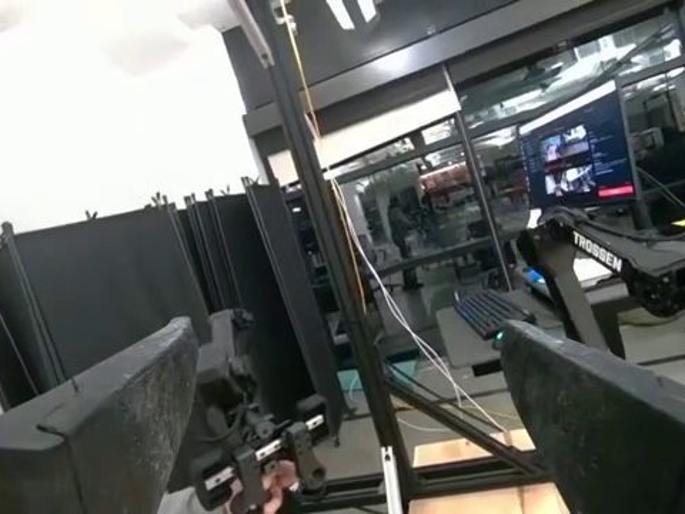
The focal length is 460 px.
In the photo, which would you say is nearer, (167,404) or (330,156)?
(167,404)

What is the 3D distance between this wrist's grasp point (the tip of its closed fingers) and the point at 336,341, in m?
3.480

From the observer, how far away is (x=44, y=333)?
2013mm

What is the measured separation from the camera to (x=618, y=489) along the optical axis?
0.245 ft

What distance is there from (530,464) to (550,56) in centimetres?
350.5

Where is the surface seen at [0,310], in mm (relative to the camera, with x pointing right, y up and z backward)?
(-1851, -290, -2371)

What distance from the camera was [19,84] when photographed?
113.87 inches

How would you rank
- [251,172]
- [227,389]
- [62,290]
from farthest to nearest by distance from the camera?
[251,172] → [62,290] → [227,389]

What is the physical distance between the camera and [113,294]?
227.8cm

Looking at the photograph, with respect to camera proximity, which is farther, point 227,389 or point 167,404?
point 227,389

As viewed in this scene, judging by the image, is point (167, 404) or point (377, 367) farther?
point (377, 367)

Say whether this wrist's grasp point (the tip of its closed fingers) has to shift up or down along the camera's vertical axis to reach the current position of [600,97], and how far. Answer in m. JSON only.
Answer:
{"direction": "up", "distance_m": 0.427}

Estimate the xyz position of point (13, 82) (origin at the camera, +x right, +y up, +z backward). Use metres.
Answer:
(-2.169, 1.152, -2.889)

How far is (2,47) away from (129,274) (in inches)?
75.29

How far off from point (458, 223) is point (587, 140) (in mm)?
2358

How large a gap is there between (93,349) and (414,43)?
115.23 inches

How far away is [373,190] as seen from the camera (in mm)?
3668

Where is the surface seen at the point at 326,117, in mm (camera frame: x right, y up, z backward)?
(-133, 1084, -3605)

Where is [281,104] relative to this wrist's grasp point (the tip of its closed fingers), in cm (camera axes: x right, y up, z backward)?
(-11.1, 28.4, -69.2)

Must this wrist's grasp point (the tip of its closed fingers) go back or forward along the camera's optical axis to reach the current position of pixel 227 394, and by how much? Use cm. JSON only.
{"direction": "forward", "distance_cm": 36.5}

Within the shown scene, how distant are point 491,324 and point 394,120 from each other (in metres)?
2.520

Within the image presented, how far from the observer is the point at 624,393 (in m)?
0.073

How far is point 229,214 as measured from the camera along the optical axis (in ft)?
9.656

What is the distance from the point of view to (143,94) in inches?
126.27

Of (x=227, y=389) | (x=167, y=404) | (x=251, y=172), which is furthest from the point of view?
(x=251, y=172)

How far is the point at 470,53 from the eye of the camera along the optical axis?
343.3 cm

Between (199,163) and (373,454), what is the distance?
2279mm
